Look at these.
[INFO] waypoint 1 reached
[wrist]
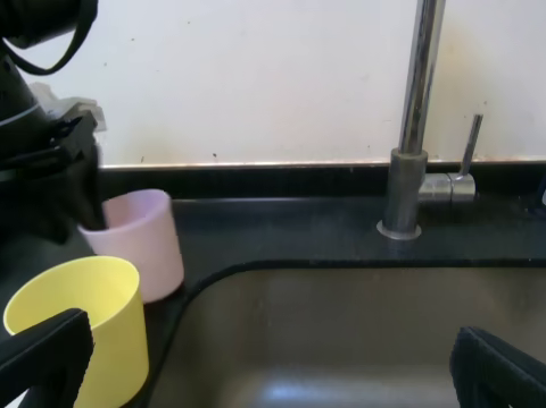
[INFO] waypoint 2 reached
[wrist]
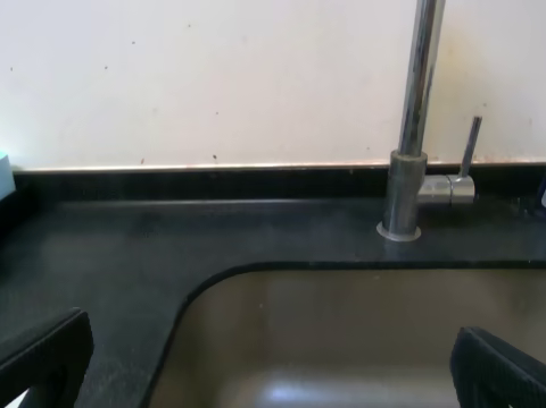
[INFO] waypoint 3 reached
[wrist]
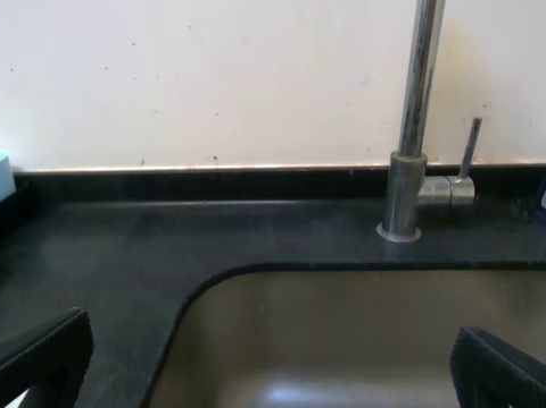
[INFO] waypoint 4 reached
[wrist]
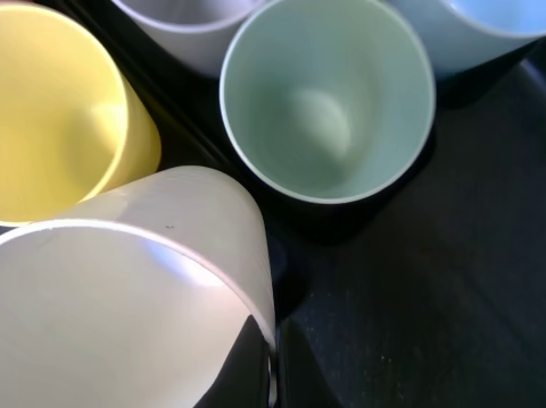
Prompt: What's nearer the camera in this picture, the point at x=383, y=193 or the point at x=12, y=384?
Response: the point at x=12, y=384

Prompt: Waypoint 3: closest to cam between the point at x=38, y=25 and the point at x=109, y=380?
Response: the point at x=109, y=380

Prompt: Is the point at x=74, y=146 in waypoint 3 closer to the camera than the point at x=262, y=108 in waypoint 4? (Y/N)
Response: N

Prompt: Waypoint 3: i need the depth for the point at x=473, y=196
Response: 37.0 cm

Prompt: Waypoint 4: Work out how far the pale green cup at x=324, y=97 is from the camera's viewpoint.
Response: 21.7 cm

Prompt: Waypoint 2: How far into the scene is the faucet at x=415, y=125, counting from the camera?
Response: 35.4 cm

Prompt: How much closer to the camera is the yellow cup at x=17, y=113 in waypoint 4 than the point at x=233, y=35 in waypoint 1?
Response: 27.3 cm

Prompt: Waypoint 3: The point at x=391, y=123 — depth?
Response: 46.6 cm

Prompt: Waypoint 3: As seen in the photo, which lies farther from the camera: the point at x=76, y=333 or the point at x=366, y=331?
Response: the point at x=366, y=331

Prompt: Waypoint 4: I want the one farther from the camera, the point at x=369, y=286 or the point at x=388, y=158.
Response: the point at x=369, y=286

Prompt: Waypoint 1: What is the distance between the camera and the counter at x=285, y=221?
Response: 43.8 cm

